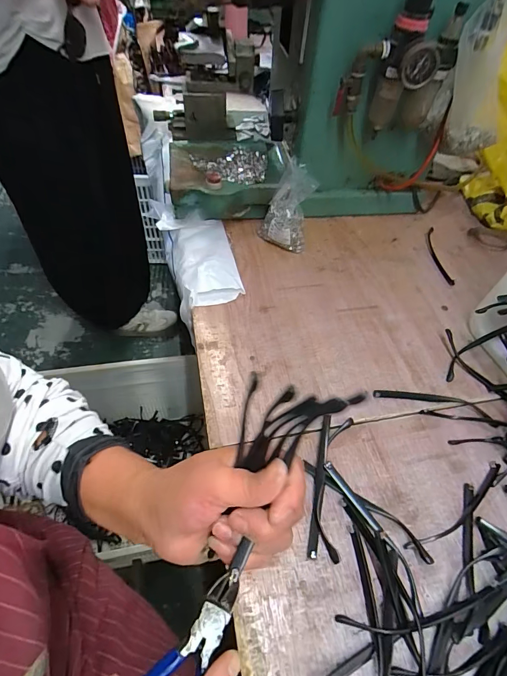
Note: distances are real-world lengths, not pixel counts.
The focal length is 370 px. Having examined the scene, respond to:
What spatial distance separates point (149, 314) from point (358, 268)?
937mm

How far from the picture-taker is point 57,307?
1448 mm

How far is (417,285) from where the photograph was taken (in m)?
0.546

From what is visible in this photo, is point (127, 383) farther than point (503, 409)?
Yes

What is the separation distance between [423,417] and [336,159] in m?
0.400

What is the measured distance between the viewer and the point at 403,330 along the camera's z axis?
48.7 centimetres

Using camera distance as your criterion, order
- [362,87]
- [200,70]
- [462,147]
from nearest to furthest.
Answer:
[362,87], [462,147], [200,70]

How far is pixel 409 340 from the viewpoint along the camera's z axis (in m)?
0.475

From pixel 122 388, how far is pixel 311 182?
0.717m

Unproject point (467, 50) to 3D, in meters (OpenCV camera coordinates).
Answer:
(0.245, -0.329, 0.428)

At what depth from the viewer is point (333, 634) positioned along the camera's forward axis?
0.286 m

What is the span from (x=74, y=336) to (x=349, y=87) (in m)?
1.248

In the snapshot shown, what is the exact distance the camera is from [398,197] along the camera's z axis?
2.038 feet

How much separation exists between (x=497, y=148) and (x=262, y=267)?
47.2 centimetres

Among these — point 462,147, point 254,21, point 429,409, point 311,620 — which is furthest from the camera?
point 254,21

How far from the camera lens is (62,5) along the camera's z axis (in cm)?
65.8

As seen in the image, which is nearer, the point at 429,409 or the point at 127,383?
the point at 429,409

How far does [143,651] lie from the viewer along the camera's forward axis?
342mm

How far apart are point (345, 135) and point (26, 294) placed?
1.413m

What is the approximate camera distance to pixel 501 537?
0.326 meters

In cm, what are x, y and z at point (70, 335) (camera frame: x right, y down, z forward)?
(-68.9, -1.0, 139.4)

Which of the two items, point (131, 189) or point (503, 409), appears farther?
point (131, 189)

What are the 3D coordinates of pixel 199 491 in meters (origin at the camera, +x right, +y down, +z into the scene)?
(-0.032, 0.091, 0.214)
